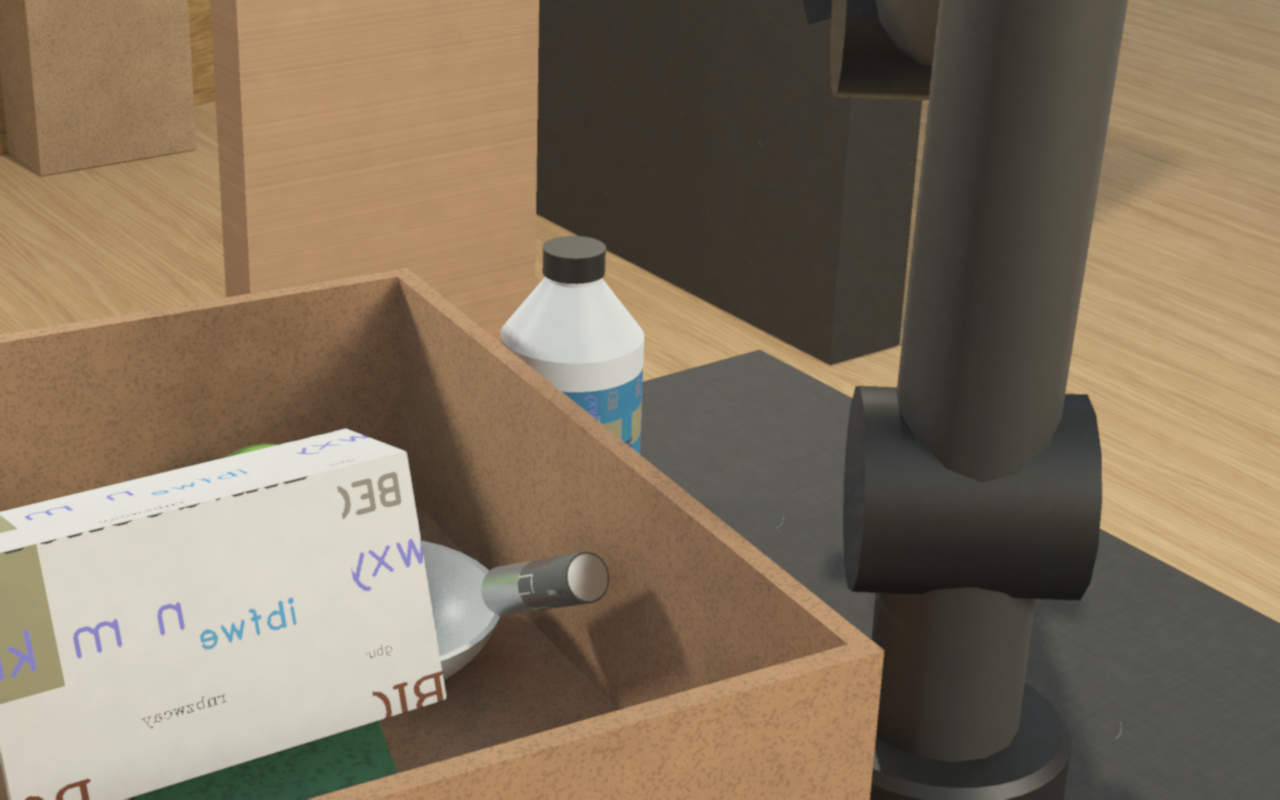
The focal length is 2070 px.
Out of pixel column 37, row 612 and the battery at column 545, row 584, which is closer in? -> pixel column 37, row 612
From where this photo was taken, how far away is pixel column 871, row 200, in feet? No need to be exact. Leave out the unit. -> 9
Estimate, in the real 3D scene, the distance from pixel column 153, row 300 to pixel column 2, row 701. I need it in feet. No need to be exact. Leave out the unit. -> 8
